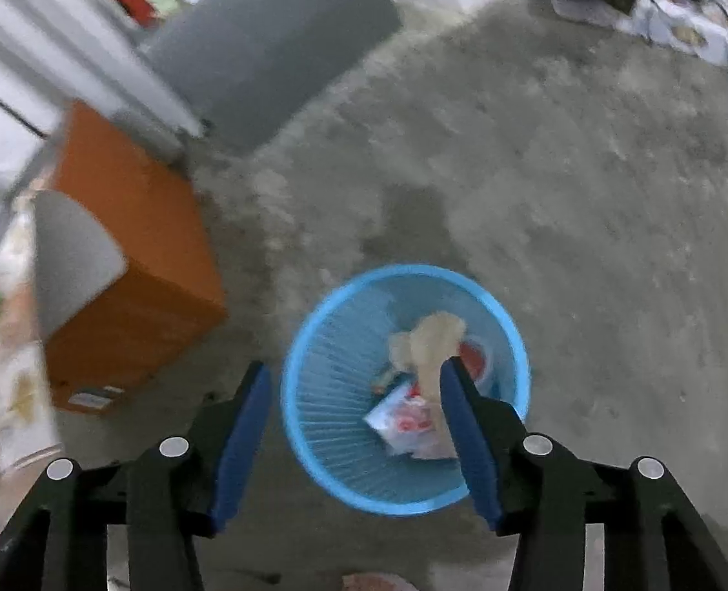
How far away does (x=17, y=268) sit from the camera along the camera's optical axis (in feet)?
1.046

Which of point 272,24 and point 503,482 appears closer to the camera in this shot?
point 503,482

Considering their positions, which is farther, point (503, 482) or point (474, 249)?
point (474, 249)

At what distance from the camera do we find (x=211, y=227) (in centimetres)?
88.3

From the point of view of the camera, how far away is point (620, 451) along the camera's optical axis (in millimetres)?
442

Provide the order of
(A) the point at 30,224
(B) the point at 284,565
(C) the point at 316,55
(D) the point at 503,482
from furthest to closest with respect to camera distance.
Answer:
1. (C) the point at 316,55
2. (B) the point at 284,565
3. (A) the point at 30,224
4. (D) the point at 503,482

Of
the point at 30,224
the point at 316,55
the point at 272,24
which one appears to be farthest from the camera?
the point at 316,55

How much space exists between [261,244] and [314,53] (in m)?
0.463

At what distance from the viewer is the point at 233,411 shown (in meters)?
0.093

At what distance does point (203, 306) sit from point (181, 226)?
0.682ft

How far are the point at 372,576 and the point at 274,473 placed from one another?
0.244 m

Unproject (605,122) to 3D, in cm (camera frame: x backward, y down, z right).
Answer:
(-58.3, -30.9, 44.4)

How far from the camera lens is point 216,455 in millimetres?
79

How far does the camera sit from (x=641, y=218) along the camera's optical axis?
0.518m

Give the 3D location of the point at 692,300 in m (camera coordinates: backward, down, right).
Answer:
(-0.451, 0.016, 0.496)

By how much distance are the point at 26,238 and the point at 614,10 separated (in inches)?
42.88

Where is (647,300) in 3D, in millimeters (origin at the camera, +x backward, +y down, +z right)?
(-485, 14, 420)

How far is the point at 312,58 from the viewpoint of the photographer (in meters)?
0.801

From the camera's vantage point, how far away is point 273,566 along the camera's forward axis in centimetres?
57.1

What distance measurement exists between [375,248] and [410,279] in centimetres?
27.2

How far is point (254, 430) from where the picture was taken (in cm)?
10.0

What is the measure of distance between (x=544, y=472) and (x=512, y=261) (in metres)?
0.560

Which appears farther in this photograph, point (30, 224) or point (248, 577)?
point (248, 577)
